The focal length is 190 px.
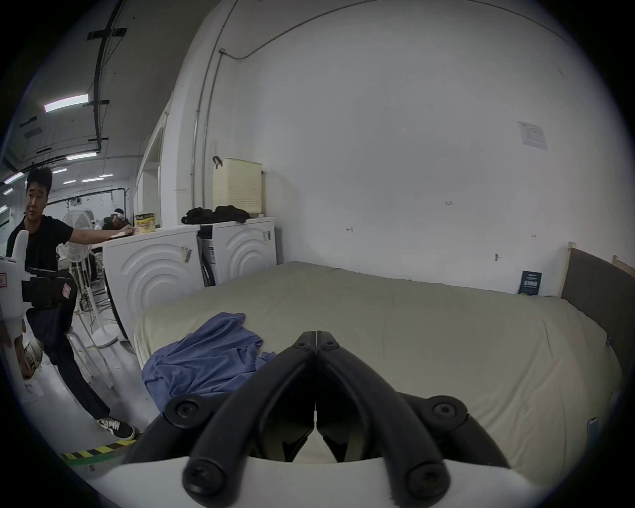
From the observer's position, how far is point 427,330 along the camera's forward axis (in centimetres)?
52.8

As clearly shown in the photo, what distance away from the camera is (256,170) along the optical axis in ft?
4.809

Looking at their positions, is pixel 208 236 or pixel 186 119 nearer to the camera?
pixel 208 236

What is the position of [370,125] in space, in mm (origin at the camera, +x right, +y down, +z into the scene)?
(353, -860, 1033)

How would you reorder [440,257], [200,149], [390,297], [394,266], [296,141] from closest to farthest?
[390,297], [440,257], [394,266], [296,141], [200,149]

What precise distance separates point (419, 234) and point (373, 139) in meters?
0.679

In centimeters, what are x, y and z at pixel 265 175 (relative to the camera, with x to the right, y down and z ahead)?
(-49.0, -73.5, 160.9)

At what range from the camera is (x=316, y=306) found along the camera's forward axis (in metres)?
0.743

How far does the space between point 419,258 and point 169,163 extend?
2540 mm

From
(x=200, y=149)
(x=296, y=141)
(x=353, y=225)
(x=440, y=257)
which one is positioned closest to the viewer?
(x=440, y=257)

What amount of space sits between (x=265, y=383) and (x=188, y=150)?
2191mm

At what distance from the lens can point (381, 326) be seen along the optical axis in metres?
0.585

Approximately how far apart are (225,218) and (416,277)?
1.285 meters

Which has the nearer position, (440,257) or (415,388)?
(415,388)

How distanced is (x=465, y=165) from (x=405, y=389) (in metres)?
1.146

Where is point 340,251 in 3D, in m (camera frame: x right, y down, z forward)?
(0.166, -0.018, 1.339)

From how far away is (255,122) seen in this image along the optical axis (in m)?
1.566

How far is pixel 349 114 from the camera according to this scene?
108.6cm

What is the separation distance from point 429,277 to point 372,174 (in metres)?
0.744

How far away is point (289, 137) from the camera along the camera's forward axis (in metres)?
1.387

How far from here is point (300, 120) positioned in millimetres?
1296

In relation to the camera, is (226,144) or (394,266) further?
(226,144)

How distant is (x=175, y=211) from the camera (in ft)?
4.874
